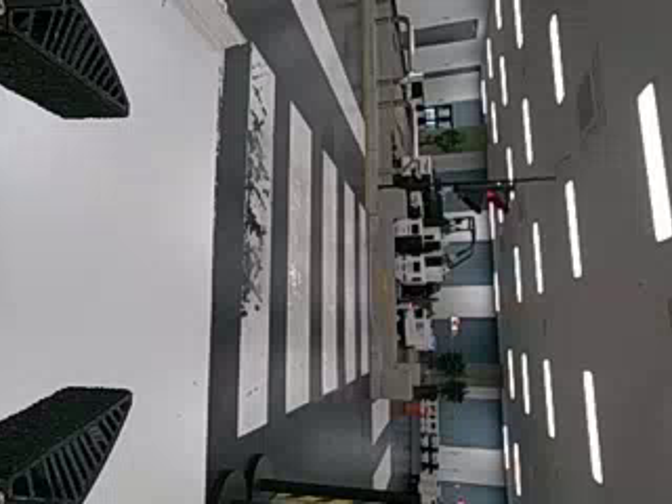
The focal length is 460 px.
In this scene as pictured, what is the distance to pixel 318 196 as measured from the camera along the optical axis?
4058 mm

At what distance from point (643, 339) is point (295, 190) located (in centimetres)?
330.5

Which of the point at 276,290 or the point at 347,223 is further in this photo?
the point at 347,223

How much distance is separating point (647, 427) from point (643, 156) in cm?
234.6

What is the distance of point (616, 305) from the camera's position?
4806 mm

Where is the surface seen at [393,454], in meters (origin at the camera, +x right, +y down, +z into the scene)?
(1.071, 3.837, 8.721)

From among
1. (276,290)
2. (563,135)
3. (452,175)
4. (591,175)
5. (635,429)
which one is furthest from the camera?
(452,175)

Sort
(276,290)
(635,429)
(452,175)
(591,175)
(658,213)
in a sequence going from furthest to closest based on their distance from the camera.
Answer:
1. (452,175)
2. (591,175)
3. (635,429)
4. (658,213)
5. (276,290)

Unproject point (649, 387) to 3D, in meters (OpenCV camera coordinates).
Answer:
(2.658, 1.154, 4.073)

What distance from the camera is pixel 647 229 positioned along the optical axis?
4018 millimetres

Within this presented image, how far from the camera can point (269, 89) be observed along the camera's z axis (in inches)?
116.94

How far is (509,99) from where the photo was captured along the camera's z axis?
33.686ft

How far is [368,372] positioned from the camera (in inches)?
247.59

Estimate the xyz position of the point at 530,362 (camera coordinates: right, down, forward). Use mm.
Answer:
(3849, 2204, 9403)

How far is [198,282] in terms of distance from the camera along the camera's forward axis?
24.87 inches

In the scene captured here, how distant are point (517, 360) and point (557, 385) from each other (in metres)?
3.67

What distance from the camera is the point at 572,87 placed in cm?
591.1

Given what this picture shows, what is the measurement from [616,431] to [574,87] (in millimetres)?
4014

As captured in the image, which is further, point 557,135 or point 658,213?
point 557,135

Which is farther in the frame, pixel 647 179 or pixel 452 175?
pixel 452 175

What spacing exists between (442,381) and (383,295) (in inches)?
316.97

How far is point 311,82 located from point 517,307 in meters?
8.62

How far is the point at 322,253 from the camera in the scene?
13.602 ft
